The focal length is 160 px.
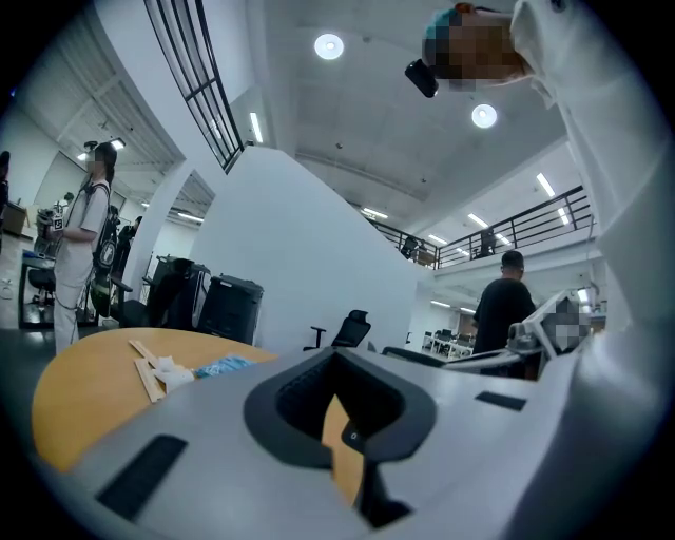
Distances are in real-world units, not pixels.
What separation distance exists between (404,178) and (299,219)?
453.2cm

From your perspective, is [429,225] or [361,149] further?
[429,225]

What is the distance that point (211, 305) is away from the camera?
1.353 m

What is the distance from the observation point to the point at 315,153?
4730mm

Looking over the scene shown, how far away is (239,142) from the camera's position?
7.402 feet

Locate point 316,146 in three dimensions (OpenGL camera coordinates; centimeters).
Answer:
(-68.4, 404.6, -441.8)

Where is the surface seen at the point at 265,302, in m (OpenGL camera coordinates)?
(-1.013, -0.457, -2.085)

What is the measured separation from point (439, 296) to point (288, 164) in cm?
730.6

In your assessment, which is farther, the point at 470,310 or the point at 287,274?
the point at 470,310

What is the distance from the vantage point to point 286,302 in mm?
2150

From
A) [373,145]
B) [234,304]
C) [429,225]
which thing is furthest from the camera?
[429,225]

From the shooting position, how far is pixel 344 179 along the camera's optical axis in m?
5.596

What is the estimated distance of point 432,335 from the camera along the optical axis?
6.254 metres

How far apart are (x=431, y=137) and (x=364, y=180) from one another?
2.727m

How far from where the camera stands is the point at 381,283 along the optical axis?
2497mm

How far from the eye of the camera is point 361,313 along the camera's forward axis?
210.5 centimetres

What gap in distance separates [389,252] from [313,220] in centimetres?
136.0

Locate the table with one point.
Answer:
(84, 397)
